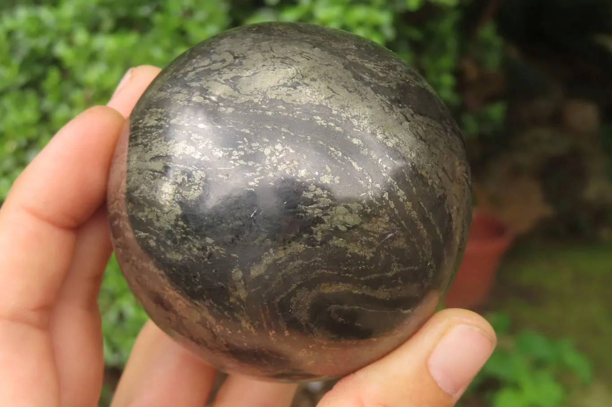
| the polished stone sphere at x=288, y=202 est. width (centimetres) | 7.2 |
